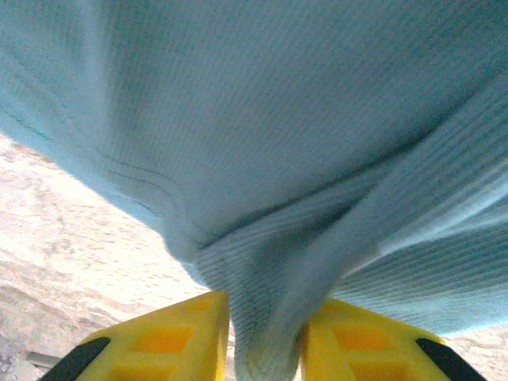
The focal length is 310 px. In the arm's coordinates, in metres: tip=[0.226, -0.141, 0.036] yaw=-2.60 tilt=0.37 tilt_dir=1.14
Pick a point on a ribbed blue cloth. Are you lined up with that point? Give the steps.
Ribbed blue cloth: at (311, 147)
Where the gripper would land: (262, 308)
Offset right in the picture ≈ 0.008 m
Offset up in the picture ≈ 0.049 m
Picture right, in the arm's axes = (cos(yaw), sin(yaw)) = (cos(-2.60), sin(-2.60)) = (-0.857, -0.516)
Picture up, in the arm's axes = (-sin(yaw), cos(yaw)) = (0.516, -0.857)
Move = offset right · picture right + offset up · picture up = 0.008 · (-0.857, -0.516) + 0.049 · (0.516, -0.857) = (0.018, -0.046) m
Target = tip + move = (0.226, -0.141) + (0.018, -0.046) = (0.244, -0.187) m
Distance to move = √(0.018² + (-0.046)²) = 0.049 m
Lined up (within 0.02 m)? 0.049 ≥ 0.02, so no
